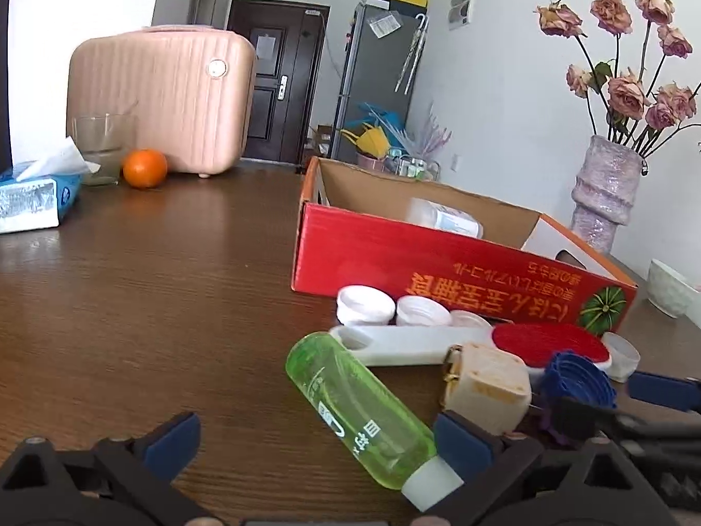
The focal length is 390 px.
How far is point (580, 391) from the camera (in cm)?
18.3
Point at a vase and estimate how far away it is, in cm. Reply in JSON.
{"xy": [604, 189], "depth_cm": 53.5}
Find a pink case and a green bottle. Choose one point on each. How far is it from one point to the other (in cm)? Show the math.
Pink case: pixel (185, 80), depth ≈ 45.3 cm
Green bottle: pixel (383, 435), depth ≈ 14.7 cm
Difference in the image plane ≈ 44.5 cm
Depth difference = 45.3 − 14.7 = 30.6 cm
Total distance = √(difference in the image plane² + depth difference²) = √(44.5² + 30.6²) = 54.0 cm
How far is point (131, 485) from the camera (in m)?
0.069
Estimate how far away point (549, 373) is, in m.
0.192
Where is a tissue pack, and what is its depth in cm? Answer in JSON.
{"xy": [32, 203], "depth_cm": 30.5}
